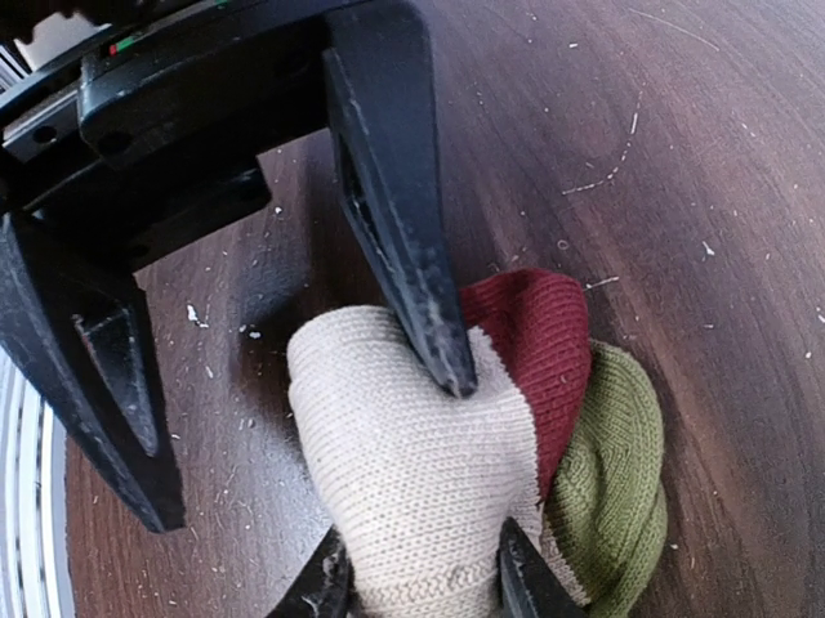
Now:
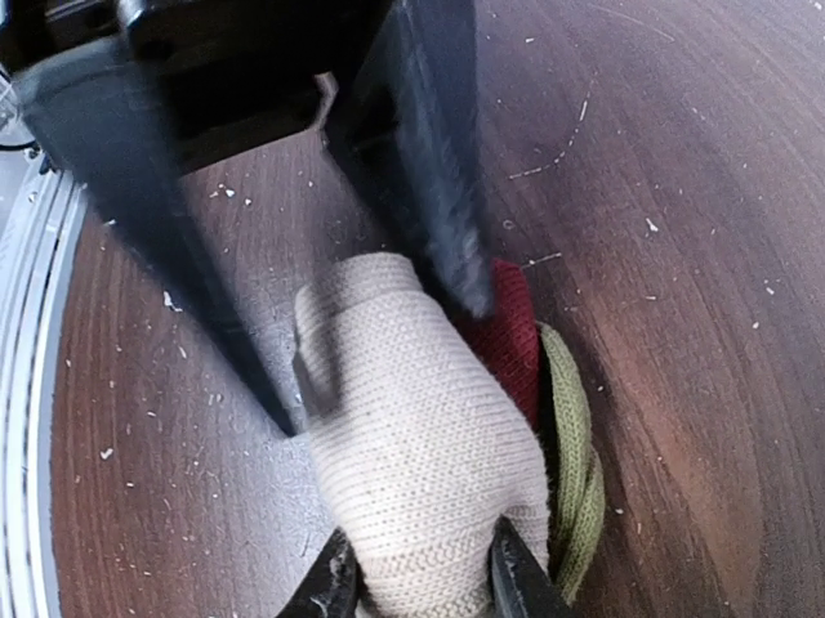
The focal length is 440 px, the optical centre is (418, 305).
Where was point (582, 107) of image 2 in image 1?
[632, 119]
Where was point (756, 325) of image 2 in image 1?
[808, 354]
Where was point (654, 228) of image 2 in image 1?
[710, 252]
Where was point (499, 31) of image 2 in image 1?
[541, 35]
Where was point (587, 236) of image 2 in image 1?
[644, 259]
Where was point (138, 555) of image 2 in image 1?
[162, 583]
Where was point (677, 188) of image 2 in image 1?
[731, 209]
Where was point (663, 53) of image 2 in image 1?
[709, 64]
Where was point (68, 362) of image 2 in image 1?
hidden
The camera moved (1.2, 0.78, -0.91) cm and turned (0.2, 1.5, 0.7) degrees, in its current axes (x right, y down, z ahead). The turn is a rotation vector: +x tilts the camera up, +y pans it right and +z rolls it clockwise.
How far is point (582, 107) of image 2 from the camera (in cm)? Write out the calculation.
Match in image 1: (632, 119)
Lens distortion: too large to triangulate
Depth by eye: about 15.9 cm
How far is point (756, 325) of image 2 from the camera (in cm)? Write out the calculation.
Match in image 1: (808, 354)
Lens distortion: too large to triangulate
Depth by eye: about 11.0 cm
